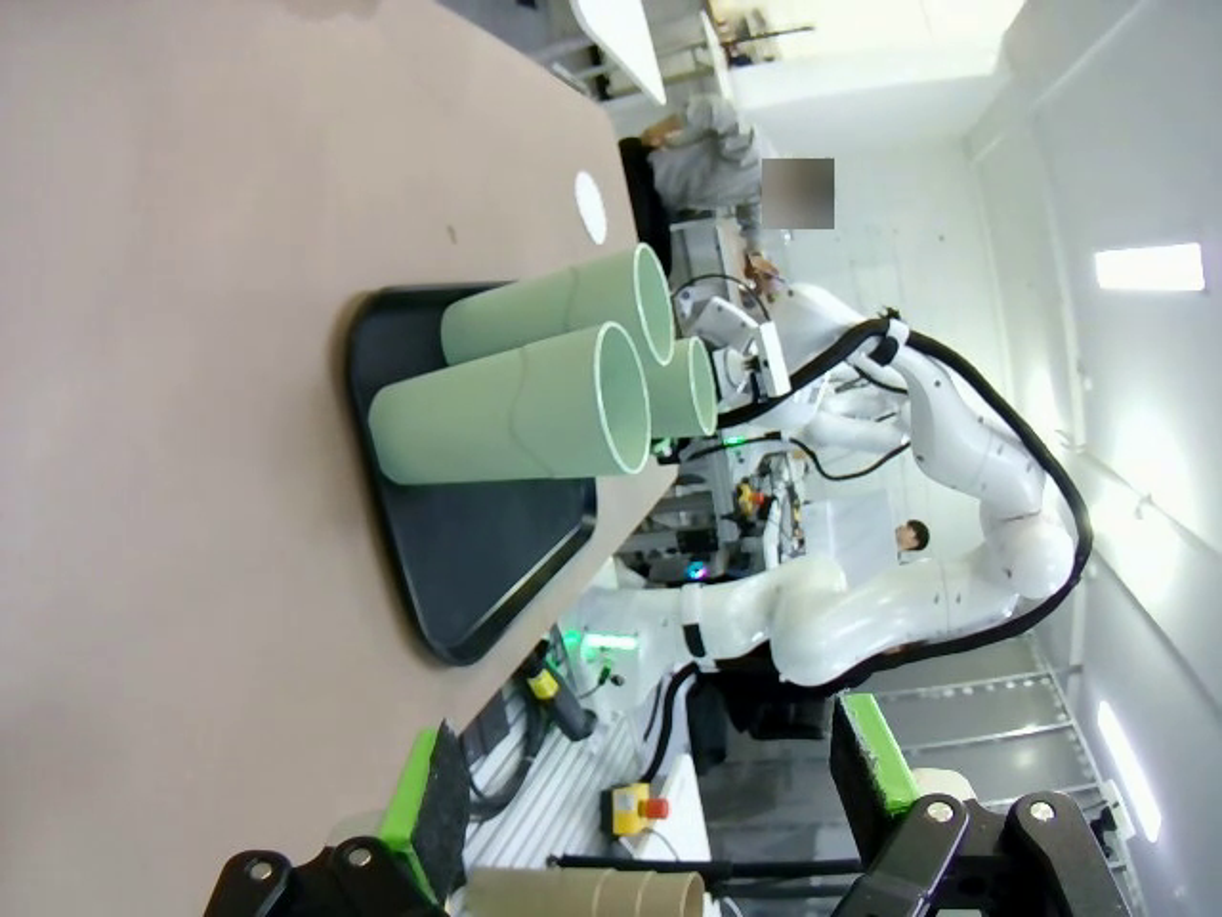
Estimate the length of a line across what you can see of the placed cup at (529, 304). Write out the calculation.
True size: about 16.1 cm
Edge pixels: (453, 304), (669, 304)
Apparent size = 669 - 453 = 216 px
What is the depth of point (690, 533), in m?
2.67
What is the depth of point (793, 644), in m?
0.87
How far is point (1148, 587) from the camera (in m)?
2.71
